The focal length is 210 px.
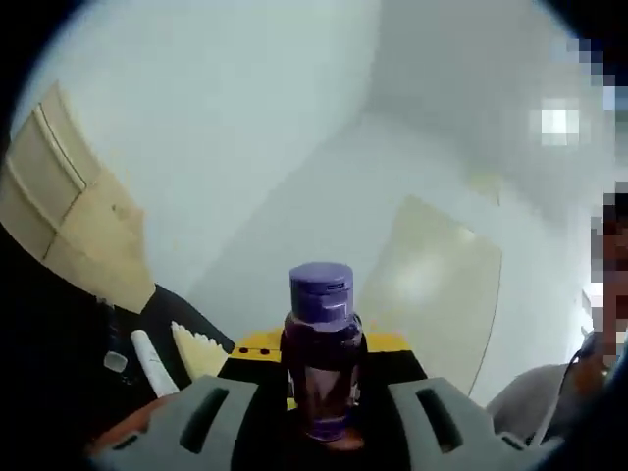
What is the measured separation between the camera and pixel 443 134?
1185 mm

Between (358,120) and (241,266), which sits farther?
(358,120)

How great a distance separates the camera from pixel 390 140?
1085mm

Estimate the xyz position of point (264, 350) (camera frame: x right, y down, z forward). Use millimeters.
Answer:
(-24, 51, 80)

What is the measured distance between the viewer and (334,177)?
0.923 m

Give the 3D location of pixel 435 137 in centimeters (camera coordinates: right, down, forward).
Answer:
(80.9, -67.8, 114.8)

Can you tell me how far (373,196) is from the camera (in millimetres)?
877

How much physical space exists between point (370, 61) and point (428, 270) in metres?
1.323

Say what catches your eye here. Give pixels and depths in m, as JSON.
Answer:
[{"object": "purple bottle", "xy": [321, 354], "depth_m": 0.078}]

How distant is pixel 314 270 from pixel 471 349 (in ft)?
2.917

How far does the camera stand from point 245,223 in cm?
80.2

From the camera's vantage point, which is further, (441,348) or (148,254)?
(441,348)

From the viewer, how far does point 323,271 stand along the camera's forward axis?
0.091 meters

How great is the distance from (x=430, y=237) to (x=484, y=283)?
0.350m

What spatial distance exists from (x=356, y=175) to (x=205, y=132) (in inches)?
27.14

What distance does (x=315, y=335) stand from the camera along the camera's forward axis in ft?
0.264

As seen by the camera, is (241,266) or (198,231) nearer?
(198,231)

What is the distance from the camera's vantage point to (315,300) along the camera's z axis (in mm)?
82
